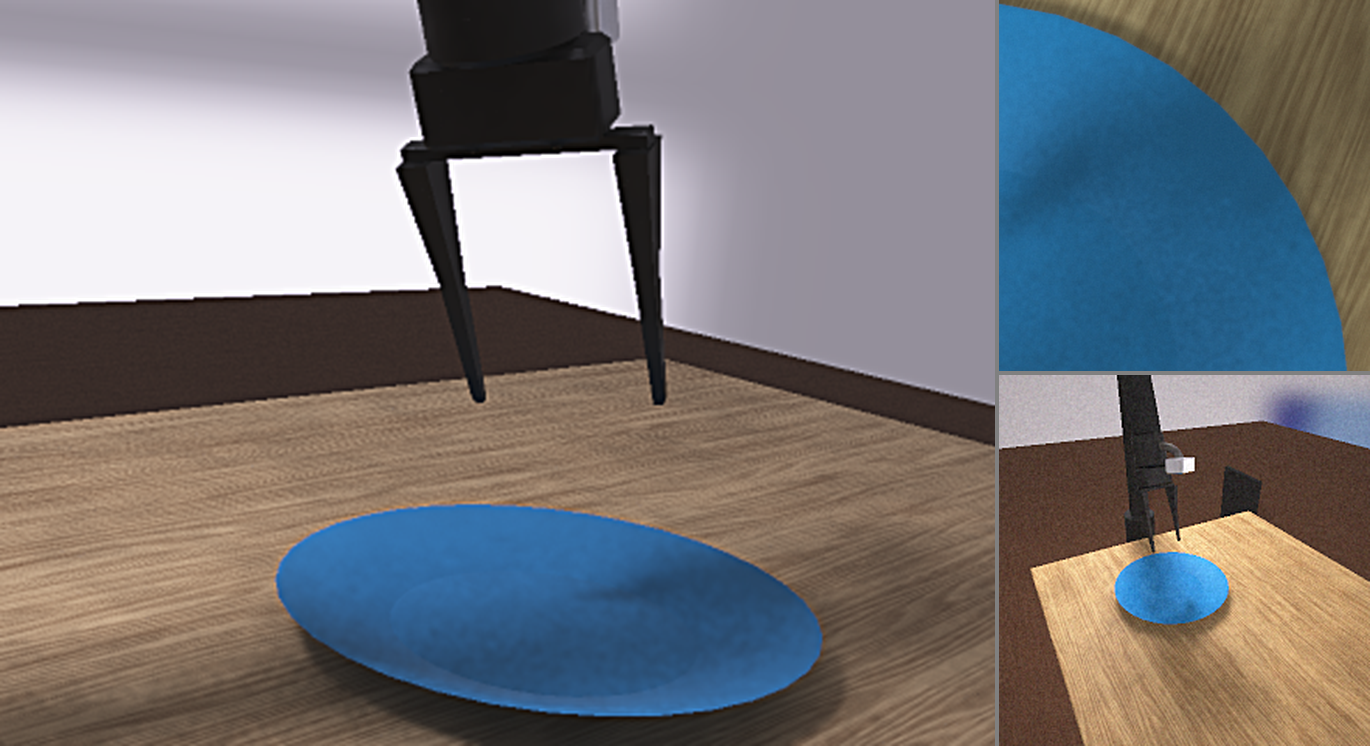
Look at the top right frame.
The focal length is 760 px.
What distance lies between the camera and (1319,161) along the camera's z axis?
294 mm

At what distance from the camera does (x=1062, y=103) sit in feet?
0.822

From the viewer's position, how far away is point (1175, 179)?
0.259 m

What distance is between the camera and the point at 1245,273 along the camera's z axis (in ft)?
0.849

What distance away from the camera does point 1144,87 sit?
10.06 inches

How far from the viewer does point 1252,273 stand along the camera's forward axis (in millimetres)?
259

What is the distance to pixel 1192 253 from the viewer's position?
259 mm

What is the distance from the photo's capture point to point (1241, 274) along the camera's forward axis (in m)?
0.259
